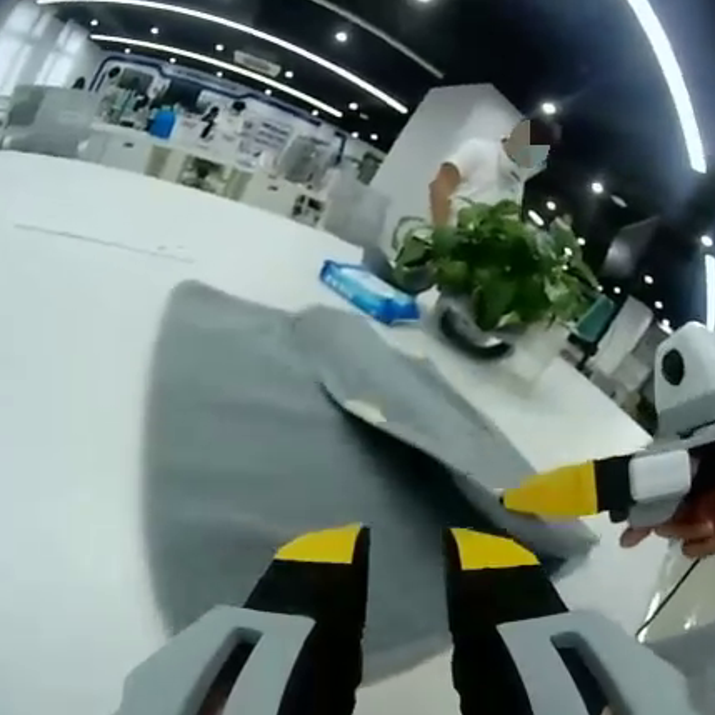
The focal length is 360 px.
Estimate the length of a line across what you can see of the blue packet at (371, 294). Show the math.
True size ≈ 17.7 cm
Edge pixels: (324, 266), (413, 319)
Apparent size = √((413 − 324)² + (319 − 266)²) = 104 px
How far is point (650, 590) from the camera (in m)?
0.275
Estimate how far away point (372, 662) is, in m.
0.123
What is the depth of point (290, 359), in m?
0.311
